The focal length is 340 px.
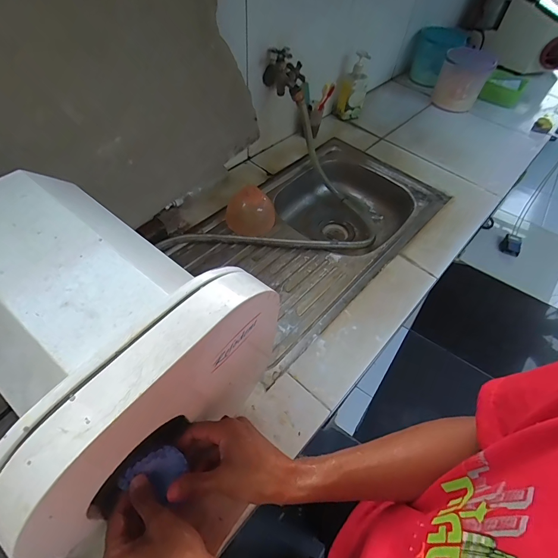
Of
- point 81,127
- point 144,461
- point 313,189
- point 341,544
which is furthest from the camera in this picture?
point 313,189

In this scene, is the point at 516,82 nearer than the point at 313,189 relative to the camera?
No

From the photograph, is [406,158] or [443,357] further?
[443,357]

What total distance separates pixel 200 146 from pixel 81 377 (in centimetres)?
63.6

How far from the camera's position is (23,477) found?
0.213 metres

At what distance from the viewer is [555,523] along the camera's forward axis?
19.6cm

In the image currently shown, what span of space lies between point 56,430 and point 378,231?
896 millimetres

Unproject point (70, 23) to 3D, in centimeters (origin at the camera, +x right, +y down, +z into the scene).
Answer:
(-28.0, -34.3, 45.4)

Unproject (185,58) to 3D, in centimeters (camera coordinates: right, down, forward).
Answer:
(-17.6, -41.6, 63.7)

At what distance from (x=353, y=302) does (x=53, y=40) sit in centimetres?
64.8

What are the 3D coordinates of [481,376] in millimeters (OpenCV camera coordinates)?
(889, 427, 1485)

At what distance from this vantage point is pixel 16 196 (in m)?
0.380

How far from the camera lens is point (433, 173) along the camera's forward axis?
98.9 centimetres

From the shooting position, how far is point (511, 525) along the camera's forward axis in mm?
218

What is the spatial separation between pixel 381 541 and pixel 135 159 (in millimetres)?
696

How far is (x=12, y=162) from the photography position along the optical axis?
1.736 feet

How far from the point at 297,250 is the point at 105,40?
504 millimetres

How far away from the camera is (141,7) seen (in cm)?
54.1

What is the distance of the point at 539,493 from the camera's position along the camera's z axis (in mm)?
220

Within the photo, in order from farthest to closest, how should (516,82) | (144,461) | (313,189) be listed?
(516,82)
(313,189)
(144,461)

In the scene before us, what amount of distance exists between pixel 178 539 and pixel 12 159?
0.577 meters

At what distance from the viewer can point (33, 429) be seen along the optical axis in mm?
224

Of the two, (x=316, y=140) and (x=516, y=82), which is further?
(x=516, y=82)
